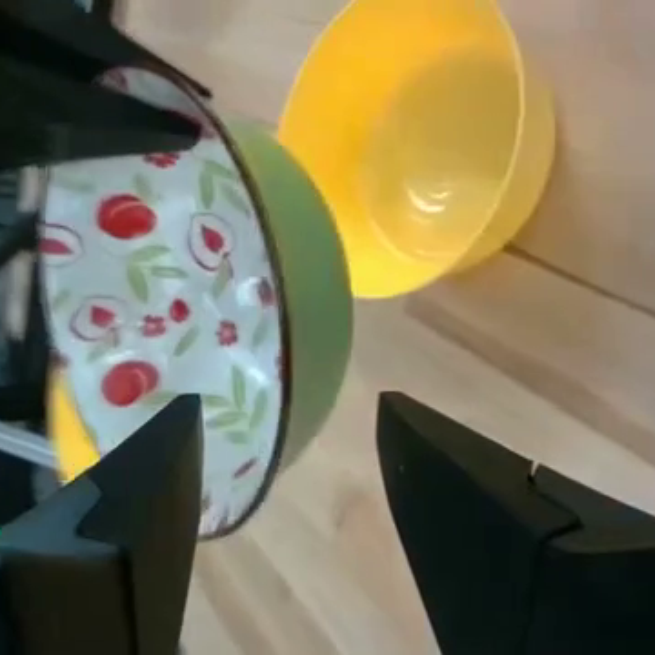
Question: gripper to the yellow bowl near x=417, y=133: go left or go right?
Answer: right

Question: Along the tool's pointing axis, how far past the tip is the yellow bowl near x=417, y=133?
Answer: approx. 18.1 cm

